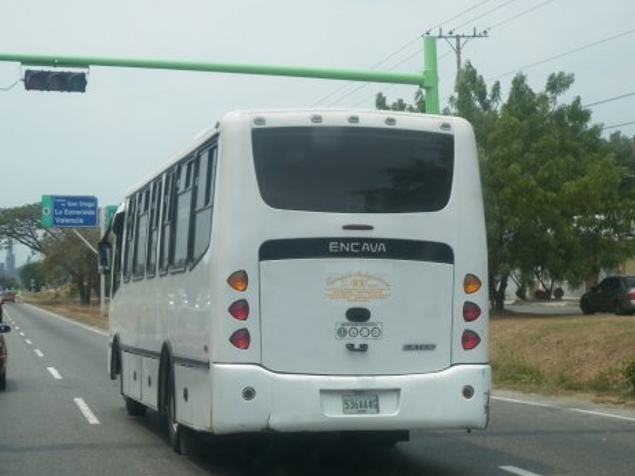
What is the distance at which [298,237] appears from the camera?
1034 cm

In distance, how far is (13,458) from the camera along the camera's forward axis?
472 inches

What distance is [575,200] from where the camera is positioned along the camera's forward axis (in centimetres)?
3740

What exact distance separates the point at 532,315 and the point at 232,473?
28923 millimetres

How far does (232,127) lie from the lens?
10.4 meters

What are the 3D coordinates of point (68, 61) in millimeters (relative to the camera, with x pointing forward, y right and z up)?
(18807, -4165, 2957)

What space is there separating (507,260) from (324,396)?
93.2ft

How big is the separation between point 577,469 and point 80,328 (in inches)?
1605

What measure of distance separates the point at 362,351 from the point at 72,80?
1036cm

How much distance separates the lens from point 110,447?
508 inches

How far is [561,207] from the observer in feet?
122

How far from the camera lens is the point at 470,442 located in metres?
13.2

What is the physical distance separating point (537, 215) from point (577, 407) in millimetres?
20594

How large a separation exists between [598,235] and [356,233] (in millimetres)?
29398

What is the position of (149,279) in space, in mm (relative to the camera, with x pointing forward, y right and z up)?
(14186, -2108, -527)

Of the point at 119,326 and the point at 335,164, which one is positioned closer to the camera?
the point at 335,164

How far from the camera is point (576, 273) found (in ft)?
124

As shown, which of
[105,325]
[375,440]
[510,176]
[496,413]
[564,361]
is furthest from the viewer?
[105,325]

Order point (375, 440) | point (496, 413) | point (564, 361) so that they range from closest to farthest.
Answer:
point (375, 440) → point (496, 413) → point (564, 361)

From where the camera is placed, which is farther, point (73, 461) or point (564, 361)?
point (564, 361)

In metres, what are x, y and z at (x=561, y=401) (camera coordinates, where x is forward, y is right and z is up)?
(18.60, 3.98, -2.66)

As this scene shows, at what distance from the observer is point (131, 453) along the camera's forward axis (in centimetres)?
1246
